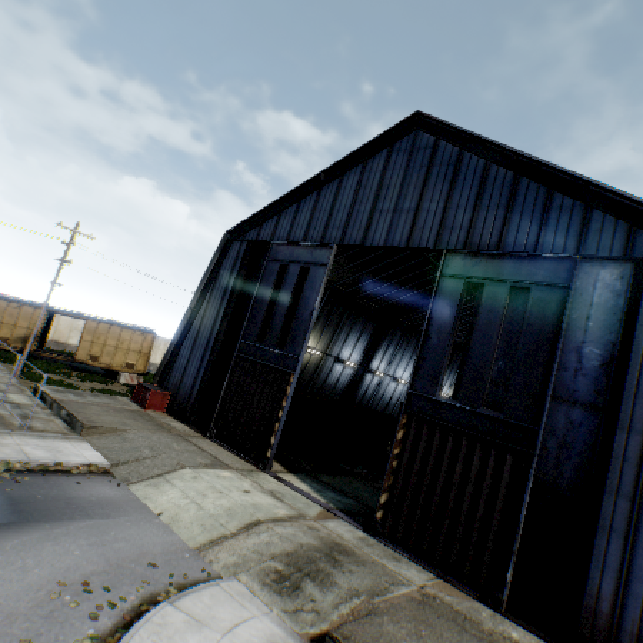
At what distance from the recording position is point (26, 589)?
9.13m

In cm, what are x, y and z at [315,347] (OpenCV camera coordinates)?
(-51, 194, 3567)

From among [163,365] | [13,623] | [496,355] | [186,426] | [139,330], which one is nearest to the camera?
[13,623]

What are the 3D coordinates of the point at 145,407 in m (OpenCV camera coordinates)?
(-9.48, 4.56, 24.91)

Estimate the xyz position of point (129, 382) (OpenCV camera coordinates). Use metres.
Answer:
(-14.98, 4.62, 36.00)

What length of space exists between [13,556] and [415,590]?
31.9 ft

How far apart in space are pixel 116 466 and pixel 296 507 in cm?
670

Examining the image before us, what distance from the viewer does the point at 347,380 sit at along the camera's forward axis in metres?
39.9

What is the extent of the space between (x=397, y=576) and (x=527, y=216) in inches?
478

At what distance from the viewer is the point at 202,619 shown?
376 inches

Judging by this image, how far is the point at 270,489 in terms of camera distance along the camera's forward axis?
58.6 ft

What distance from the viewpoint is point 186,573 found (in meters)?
11.5

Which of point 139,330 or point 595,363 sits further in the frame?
point 139,330

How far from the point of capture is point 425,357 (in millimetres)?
16650

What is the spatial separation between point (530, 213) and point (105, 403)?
70.8 ft

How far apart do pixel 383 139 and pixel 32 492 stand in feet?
62.4

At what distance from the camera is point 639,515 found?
11882mm

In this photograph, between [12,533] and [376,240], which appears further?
[376,240]

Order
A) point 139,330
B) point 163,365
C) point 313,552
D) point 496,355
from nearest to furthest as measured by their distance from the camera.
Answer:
point 313,552 < point 496,355 < point 163,365 < point 139,330

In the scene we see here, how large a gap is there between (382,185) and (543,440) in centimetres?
1243

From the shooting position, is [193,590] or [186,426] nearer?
[193,590]

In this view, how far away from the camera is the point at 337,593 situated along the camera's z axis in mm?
11555

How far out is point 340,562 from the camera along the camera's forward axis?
13141mm
